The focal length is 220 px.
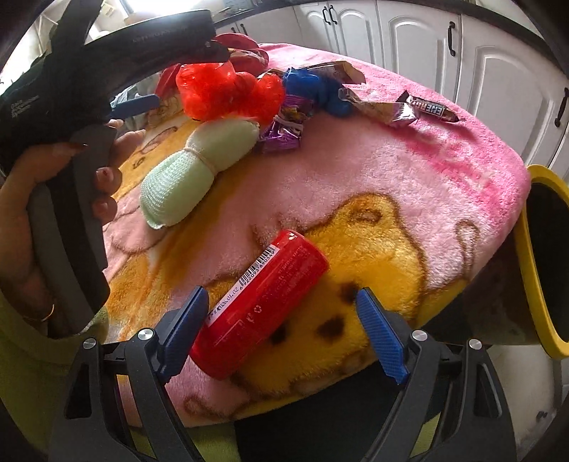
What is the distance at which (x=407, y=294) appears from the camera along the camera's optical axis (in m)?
0.11

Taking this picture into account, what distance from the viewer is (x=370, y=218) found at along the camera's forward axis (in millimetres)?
139

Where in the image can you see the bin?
(544,263)

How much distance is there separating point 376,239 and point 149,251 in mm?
193

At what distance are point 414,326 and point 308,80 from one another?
0.755 ft

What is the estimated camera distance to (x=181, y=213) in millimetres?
165

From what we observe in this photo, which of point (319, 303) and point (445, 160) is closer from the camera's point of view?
point (319, 303)

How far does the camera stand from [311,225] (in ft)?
0.49

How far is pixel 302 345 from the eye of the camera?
0.365 ft

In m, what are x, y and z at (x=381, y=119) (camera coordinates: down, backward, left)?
(-0.111, -0.177, -0.096)

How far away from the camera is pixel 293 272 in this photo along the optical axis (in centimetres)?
11.0

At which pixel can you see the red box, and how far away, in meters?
(263,302), 0.106 meters

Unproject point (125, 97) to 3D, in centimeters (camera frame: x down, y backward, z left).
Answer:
(-34.0, -35.5, 39.3)

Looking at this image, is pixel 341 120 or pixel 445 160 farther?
pixel 341 120

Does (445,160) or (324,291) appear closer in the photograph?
(324,291)

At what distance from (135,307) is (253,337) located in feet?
0.41

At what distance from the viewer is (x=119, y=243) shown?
0.20m

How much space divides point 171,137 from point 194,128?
0.05 meters

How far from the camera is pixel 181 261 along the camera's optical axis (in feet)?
0.54

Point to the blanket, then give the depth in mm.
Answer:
(373,178), 154 mm
